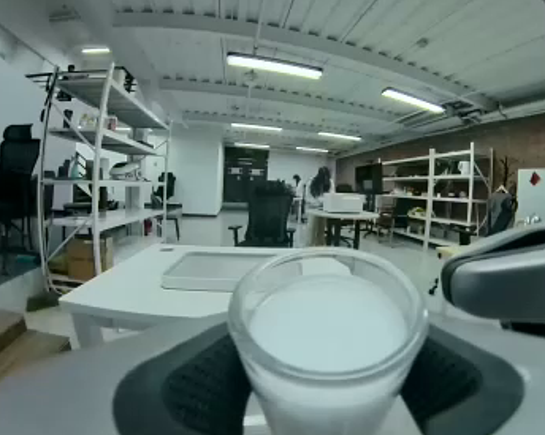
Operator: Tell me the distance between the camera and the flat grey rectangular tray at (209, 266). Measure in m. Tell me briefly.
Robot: Depth: 0.59 m.
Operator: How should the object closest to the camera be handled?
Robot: It should be kept upright and moved slowly with a gentle but secure grip, so that its contents do not spill and the glass does not break.
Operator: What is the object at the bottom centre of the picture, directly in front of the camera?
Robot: It is a clear glass containing a white, milk-like liquid.
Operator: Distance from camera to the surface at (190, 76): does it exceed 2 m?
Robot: Yes
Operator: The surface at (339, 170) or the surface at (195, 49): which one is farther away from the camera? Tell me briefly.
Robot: the surface at (339, 170)
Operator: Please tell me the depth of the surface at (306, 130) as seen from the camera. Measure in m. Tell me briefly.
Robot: Maybe 4.38 m.
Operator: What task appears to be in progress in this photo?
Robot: The gripper appears to be moving a glass of white liquid near a white table.
